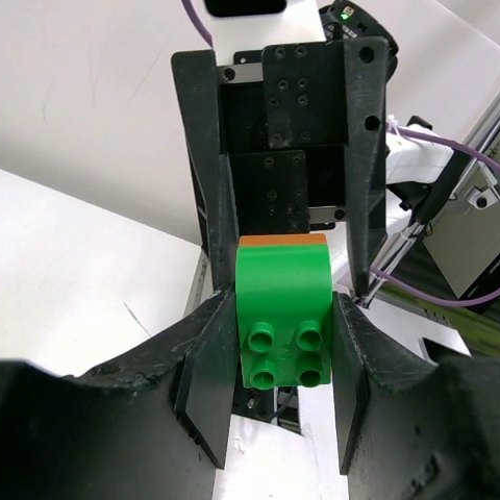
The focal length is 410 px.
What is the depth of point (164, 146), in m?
0.729
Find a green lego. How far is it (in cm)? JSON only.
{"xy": [282, 273], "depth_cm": 13.6}
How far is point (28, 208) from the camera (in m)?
0.640
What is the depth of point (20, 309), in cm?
49.5
